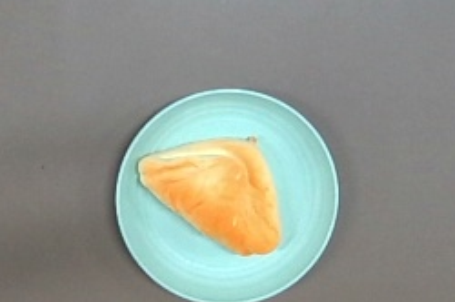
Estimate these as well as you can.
Input: Ignore everything else; how wide is the orange pastry at 215,182? Reply in plain English.
Output: The orange pastry at 215,182 has a width of 98 mm.
Input: I'd like the distance from the camera to the green plate at 179,259. Reply in plain English.
Output: The camera is separated from the green plate at 179,259 by 644 mm.
Input: What's the straight distance from the green plate at 179,259 over to the orange pastry at 215,182? Reply in plain English.
Output: The 3D distance between the green plate at 179,259 and the orange pastry at 215,182 comes to 89 mm.
